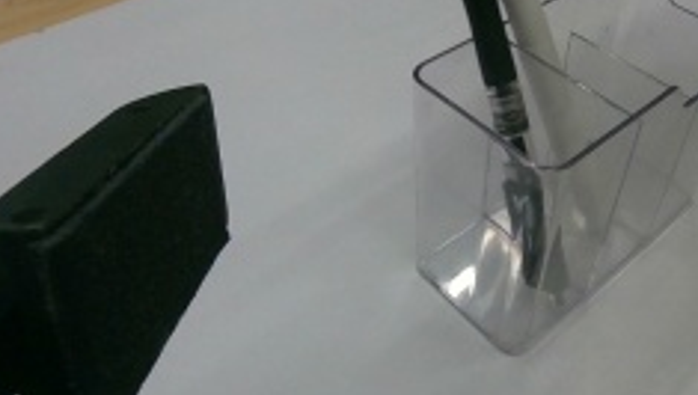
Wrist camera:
Guess how far point (690, 322) is from the lens. A rough figure will do. Tell me briefly. 24 centimeters.
Okay, the holder at (595, 161) versus the white marker at (533, 63): which one's closer to the camera? Tell me briefly. The holder, I think.
How far away does point (542, 188) sit from the point where this was shot? A rough figure will do. Answer in a sentence. Its depth is about 17 centimeters.
What's the spatial distance between the white marker at (533, 63) and the holder at (595, 161)? A rough figure will do. Tell me briefly. Looks like 5 centimeters.
